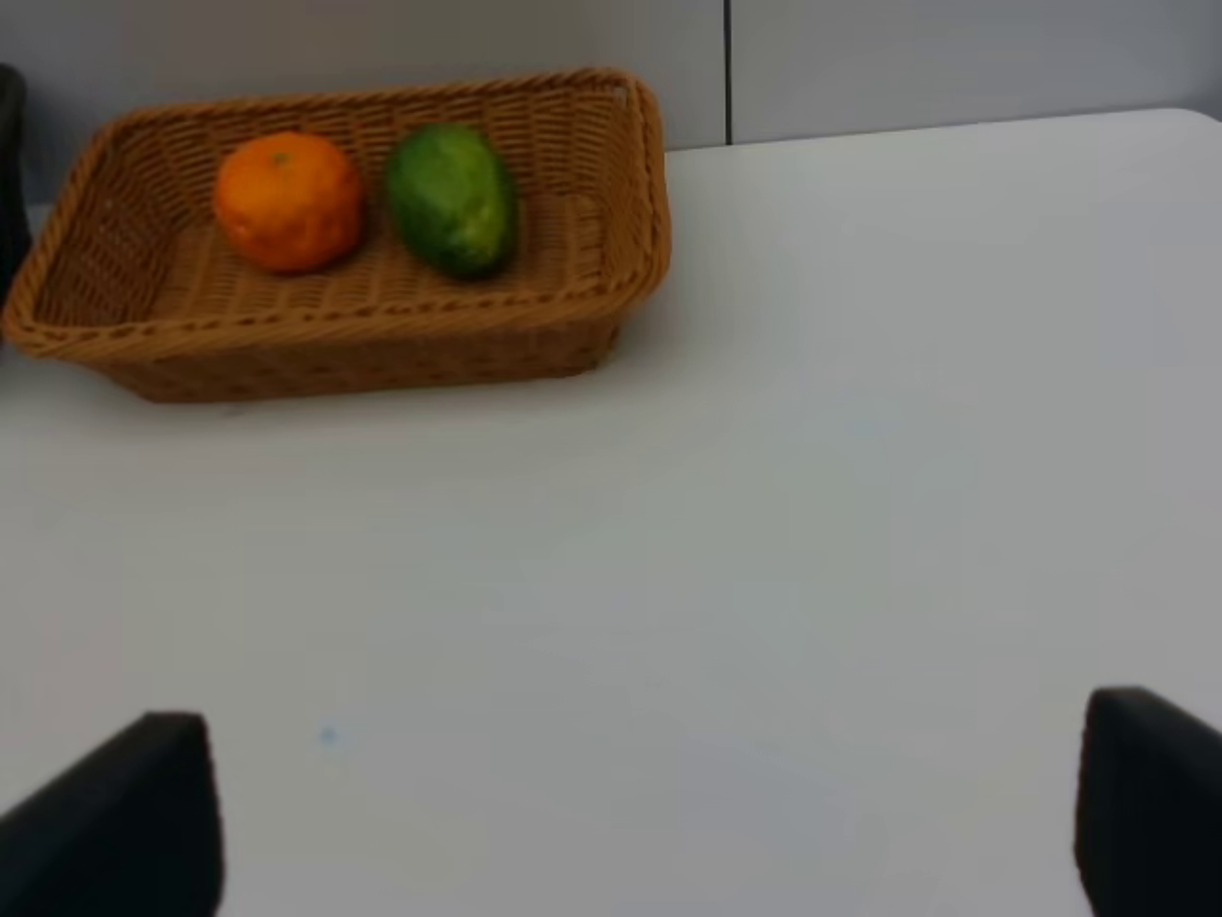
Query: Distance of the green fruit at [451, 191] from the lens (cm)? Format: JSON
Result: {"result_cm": 55.7}
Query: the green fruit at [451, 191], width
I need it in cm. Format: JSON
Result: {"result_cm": 6.2}
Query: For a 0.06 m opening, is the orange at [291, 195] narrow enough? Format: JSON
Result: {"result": false}
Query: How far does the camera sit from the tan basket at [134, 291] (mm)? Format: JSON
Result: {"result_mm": 587}
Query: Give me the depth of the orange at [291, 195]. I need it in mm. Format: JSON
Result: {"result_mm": 570}
